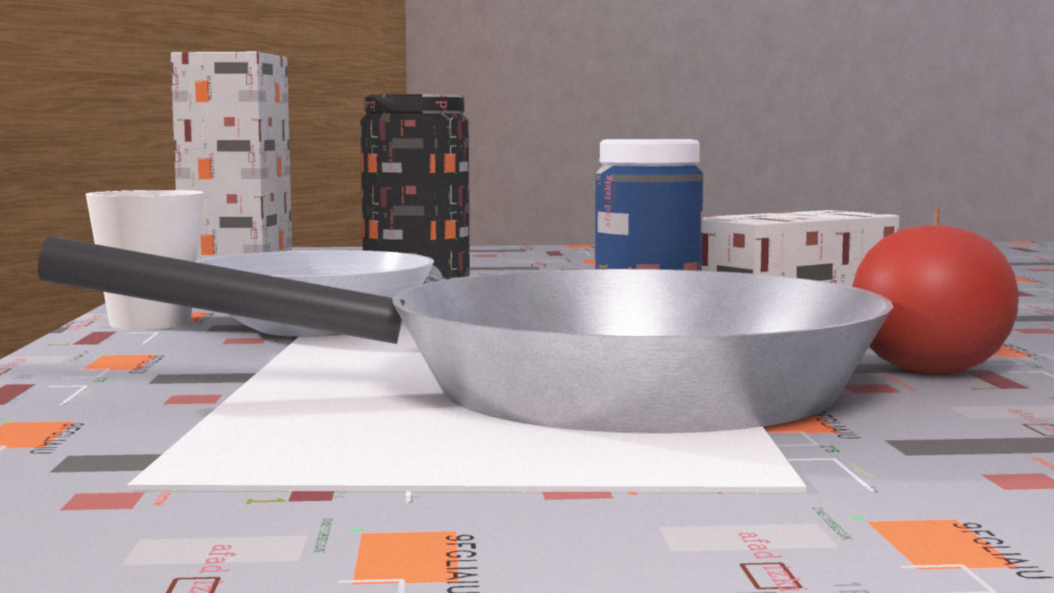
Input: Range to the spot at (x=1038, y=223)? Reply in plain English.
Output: Roughly 135 inches from the viewpoint.
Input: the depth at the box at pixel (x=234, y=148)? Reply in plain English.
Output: The box at pixel (x=234, y=148) sits about 36 inches away.
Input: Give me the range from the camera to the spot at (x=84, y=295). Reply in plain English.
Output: Roughly 154 inches.
